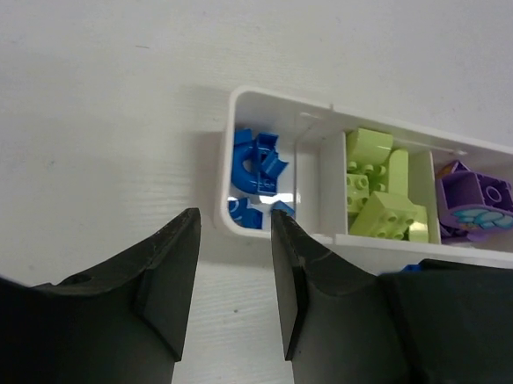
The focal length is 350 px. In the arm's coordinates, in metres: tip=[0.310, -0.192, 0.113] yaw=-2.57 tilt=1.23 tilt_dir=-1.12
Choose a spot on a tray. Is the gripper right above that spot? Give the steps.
Tray: pixel (227, 152)
Going straight down, the gripper lands at: (197, 247)
Error right in the picture ≈ 0.005 m
Error up in the picture ≈ 0.049 m
Picture right, in the arm's axes = (cos(yaw), sin(yaw)) = (cos(-2.57), sin(-2.57)) = (-0.841, -0.541)
Picture up, in the arm's axes = (-sin(yaw), cos(yaw)) = (0.541, -0.841)
Move = error right × picture right + error up × picture up = 0.005 × (-0.841, -0.541) + 0.049 × (0.541, -0.841) = (0.022, -0.044) m
Target = tip + move = (0.310, -0.192) + (0.022, -0.044) = (0.332, -0.236) m
Distance to move = √(0.022² + (-0.044)²) = 0.049 m
Lined up (within 0.02 m)? 0.049 ≥ 0.02, so no
